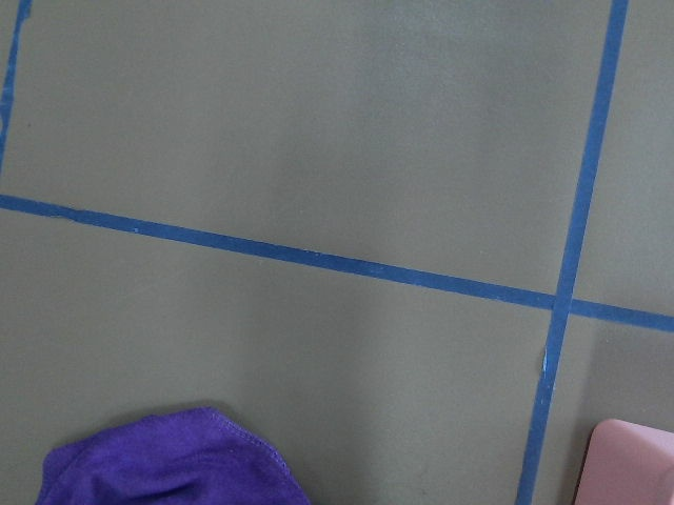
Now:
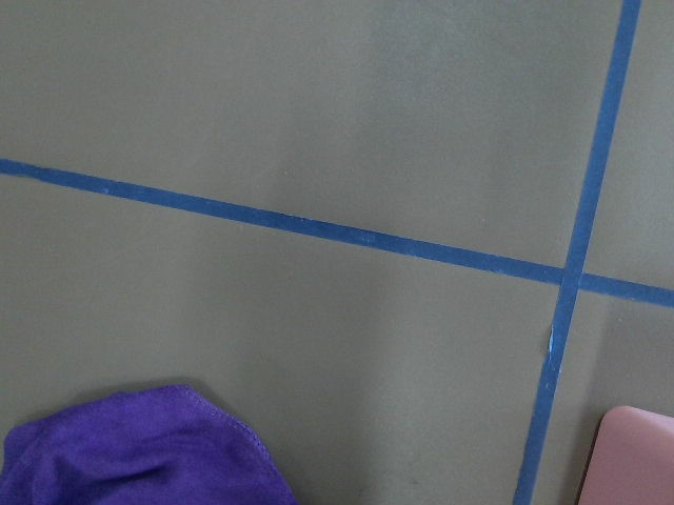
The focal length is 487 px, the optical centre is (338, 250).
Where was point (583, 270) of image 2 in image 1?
[573, 296]
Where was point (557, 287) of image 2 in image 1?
[549, 312]
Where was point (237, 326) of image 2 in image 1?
[258, 352]
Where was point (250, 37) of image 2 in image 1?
[266, 89]
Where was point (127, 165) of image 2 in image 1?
[155, 206]
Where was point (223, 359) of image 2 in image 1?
[246, 382]
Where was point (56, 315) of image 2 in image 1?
[90, 344]
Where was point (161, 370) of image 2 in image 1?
[188, 394]
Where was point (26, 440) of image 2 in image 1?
[65, 461]
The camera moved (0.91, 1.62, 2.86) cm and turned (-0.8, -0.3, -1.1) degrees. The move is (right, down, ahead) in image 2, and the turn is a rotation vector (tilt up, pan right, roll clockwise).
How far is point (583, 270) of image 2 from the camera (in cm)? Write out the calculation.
In image 1: (573, 296)
Lens distortion: small
Without the rotation = (573, 296) rotated by (0.8, 0.3, 1.1) degrees = (575, 294)
Parallax in y = 294 - 270 = 24 px
Pixels from centre = 294 - 250 = 44 px
Depth = (focal length * move down - pixels from centre * move ahead) / parallax = (487 * 1.62 - 44 * 2.86) / 24 = (788.94 - 125.84) / 24 = 663.1 / 24 = 27.6 cm
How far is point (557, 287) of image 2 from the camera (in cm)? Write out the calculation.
In image 1: (549, 312)
Lens distortion: small
Without the rotation = (549, 312) rotated by (0.8, 0.3, 1.1) degrees = (550, 309)
Parallax in y = 309 - 287 = 22 px
Pixels from centre = 309 - 250 = 59 px
Depth = (focal length * move down - pixels from centre * move ahead) / parallax = (487 * 1.62 - 59 * 2.86) / 22 = (788.94 - 168.74) / 22 = 620.2 / 22 = 28.2 cm
